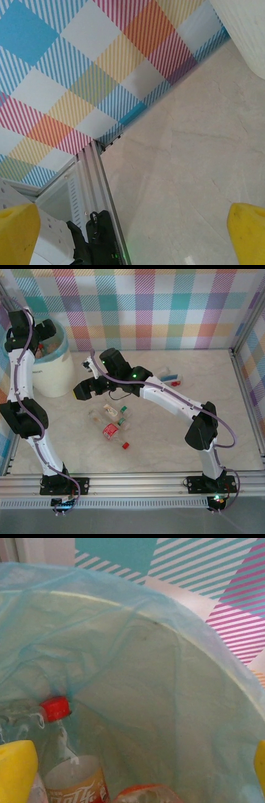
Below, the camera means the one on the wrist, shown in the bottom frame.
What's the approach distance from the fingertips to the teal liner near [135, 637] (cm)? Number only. 10.5
